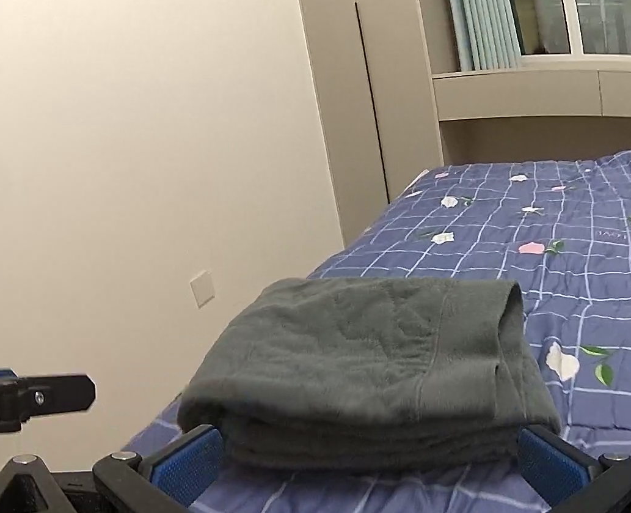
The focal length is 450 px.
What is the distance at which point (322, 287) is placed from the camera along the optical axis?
0.431 metres

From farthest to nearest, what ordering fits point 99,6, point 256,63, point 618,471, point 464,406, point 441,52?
point 441,52 → point 256,63 → point 99,6 → point 464,406 → point 618,471

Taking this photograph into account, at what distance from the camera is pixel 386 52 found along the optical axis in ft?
5.969

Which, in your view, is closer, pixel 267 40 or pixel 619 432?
pixel 619 432

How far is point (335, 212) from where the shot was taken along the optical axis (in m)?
2.182

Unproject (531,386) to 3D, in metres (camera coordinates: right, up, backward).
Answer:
(0.149, -0.088, -0.281)

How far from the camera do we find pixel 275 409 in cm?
29.4

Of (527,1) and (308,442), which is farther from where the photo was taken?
(527,1)

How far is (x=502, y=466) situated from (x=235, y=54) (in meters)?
1.651

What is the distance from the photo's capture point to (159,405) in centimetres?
126.8

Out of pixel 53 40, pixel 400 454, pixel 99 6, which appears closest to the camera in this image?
pixel 400 454

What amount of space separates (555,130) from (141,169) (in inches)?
64.03

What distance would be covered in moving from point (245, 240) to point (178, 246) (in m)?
0.315

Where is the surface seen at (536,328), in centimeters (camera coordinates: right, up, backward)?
(23.7, -7.4, -44.7)

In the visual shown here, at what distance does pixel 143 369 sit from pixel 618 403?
1.214 m

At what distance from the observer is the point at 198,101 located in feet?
4.720

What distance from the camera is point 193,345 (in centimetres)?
141.5

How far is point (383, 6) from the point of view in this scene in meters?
1.745

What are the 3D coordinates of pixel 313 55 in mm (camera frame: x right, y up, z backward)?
(-33, 932, -1981)

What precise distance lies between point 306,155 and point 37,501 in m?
1.974

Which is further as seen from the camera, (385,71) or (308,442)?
(385,71)

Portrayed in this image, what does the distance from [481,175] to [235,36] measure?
3.435ft

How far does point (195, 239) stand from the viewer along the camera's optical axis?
144.4 centimetres
